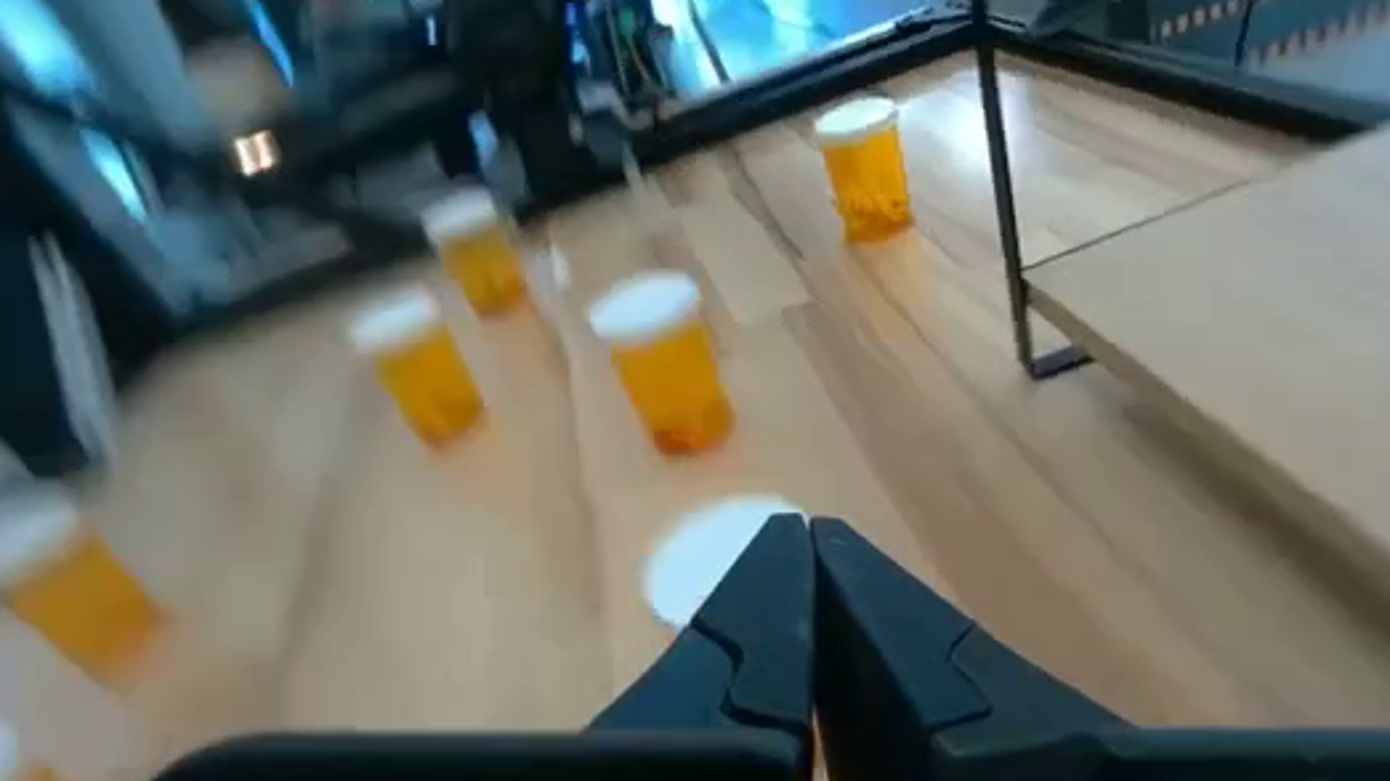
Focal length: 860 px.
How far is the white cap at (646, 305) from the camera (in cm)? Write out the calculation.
Actual size ≈ 4.5 cm
Endpoints: (597, 331), (694, 282)
Size in the image = √((694 - 597)² + (331 - 282)²) = 109 px
Distance = focal length × actual size / size in the image = 860 × 4.5 / 109 = 35.5 cm
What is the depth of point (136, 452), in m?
0.562
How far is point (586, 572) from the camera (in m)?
0.326
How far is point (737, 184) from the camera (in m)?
0.623
